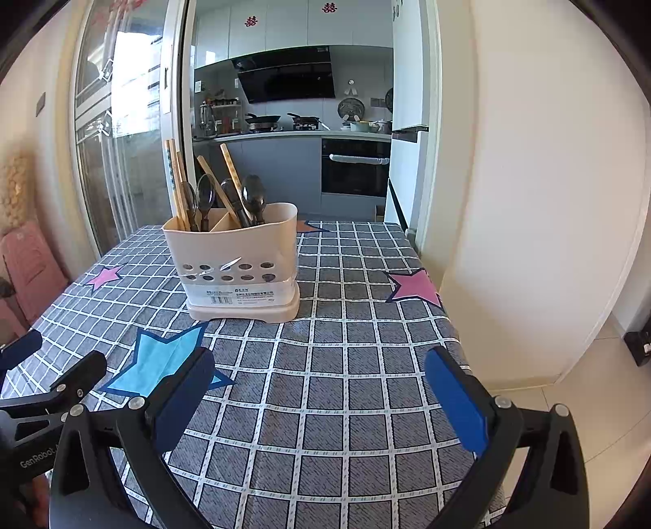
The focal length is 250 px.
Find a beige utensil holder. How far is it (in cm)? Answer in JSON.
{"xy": [258, 287], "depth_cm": 28.3}
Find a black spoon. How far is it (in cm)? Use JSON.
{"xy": [254, 190], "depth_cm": 29.0}
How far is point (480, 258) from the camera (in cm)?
46.2
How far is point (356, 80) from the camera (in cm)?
175.9
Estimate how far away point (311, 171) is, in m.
1.866
